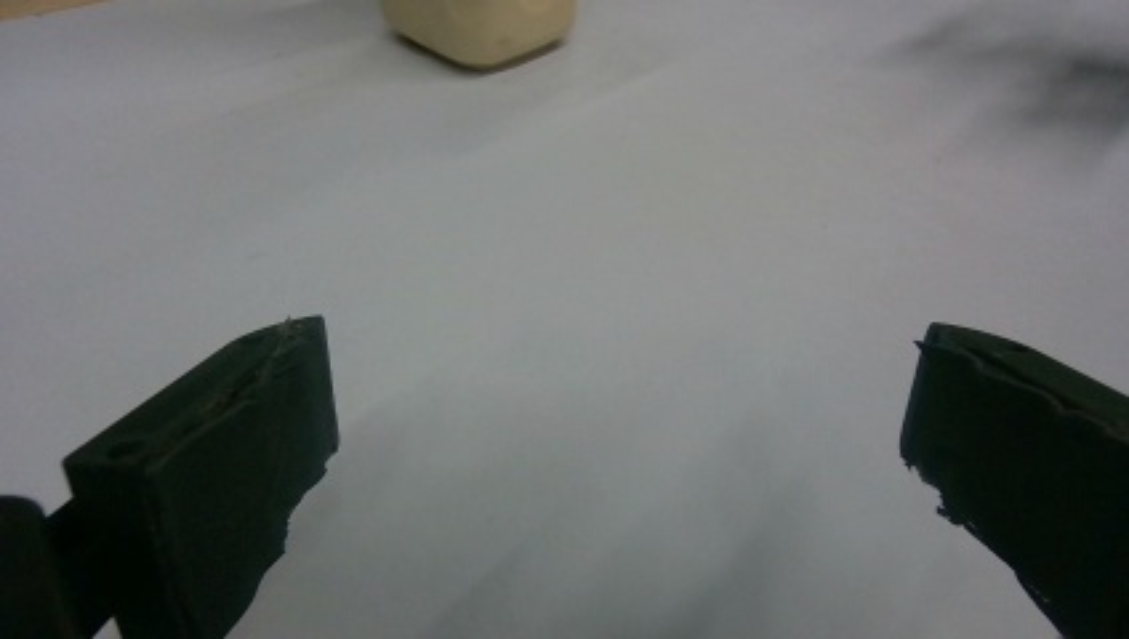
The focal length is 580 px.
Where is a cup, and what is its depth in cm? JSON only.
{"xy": [480, 30], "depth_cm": 26.2}
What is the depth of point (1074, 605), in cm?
6.3
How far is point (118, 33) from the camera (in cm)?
28.3
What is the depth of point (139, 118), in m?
0.23
